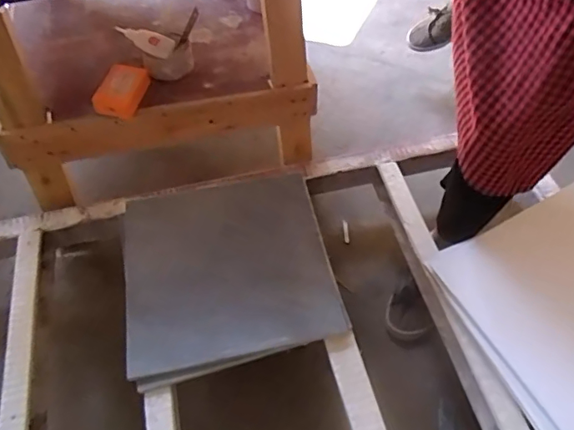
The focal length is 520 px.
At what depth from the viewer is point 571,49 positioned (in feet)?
1.639

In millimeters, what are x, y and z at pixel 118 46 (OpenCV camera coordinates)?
(-305, -307, 931)

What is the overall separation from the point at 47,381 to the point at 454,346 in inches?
25.62

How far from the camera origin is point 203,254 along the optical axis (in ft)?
2.716

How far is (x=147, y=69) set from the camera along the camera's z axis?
33.65 inches

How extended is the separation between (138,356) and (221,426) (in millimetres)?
207

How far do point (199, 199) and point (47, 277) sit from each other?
29.0 cm

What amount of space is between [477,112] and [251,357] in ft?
1.470

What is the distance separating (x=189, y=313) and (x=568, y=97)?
0.566m

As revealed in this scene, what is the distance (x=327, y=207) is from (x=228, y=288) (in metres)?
0.350

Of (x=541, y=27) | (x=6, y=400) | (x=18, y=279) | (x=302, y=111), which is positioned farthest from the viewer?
(x=302, y=111)

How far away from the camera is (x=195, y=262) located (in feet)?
2.687

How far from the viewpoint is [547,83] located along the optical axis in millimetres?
536

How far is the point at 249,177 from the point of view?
2.992 feet

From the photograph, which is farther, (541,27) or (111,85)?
(111,85)

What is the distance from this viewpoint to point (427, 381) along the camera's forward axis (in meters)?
0.905

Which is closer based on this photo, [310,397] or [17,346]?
[17,346]

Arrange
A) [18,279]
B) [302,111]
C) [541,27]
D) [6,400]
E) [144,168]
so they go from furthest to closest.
1. [144,168]
2. [302,111]
3. [18,279]
4. [6,400]
5. [541,27]

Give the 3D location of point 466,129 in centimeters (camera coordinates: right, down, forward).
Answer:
(23.7, -11.3, 66.9)

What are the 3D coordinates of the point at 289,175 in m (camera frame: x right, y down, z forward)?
(0.005, -0.072, 0.927)

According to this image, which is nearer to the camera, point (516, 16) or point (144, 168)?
point (516, 16)

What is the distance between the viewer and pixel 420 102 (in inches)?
50.91

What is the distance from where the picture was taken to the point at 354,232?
105.9cm
